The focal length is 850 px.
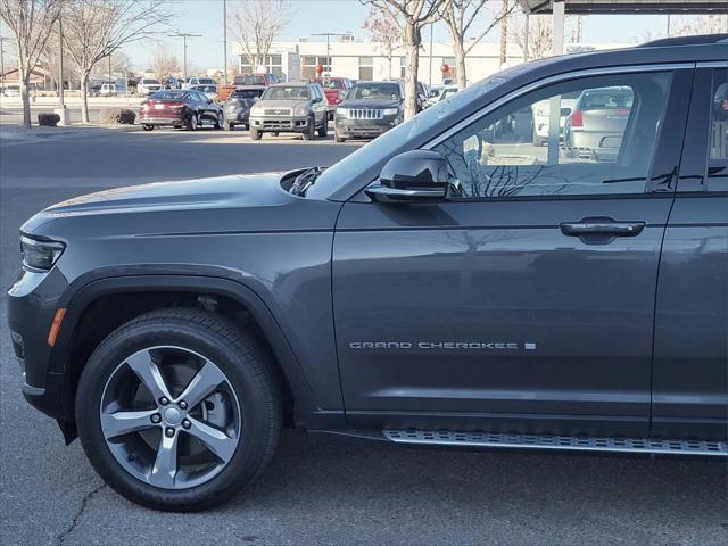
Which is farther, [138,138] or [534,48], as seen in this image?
[534,48]

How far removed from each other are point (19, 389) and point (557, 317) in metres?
3.45

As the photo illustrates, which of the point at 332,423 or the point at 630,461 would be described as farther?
the point at 630,461

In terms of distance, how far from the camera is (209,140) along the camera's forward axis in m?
26.1

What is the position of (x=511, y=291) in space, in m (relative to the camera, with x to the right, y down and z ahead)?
(0.57, 0.07, 3.29)

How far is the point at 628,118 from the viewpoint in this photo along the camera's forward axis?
3.54 m

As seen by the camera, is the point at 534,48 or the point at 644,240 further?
the point at 534,48

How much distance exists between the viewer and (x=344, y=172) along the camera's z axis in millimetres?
3719

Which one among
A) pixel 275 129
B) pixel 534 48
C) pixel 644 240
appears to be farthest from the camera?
pixel 534 48

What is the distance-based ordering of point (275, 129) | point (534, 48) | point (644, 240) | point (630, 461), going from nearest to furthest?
1. point (644, 240)
2. point (630, 461)
3. point (275, 129)
4. point (534, 48)

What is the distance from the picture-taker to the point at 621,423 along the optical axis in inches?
132

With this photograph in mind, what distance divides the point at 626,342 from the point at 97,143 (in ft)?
76.2

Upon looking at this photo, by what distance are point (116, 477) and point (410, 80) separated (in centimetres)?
2001

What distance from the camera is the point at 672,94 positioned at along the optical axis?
11.0ft

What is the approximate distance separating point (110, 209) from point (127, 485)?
1.19 metres

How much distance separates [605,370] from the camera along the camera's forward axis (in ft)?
10.9

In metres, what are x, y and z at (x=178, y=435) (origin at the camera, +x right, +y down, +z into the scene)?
(-0.79, 0.69, 3.62)

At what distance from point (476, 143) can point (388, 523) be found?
1.63 meters

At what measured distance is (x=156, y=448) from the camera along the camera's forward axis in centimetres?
377

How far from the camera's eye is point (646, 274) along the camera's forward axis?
10.6 ft

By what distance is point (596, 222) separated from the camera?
3258 millimetres

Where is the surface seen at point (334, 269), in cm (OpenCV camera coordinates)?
(-12, -2, 339)

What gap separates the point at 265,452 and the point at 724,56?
2.44m
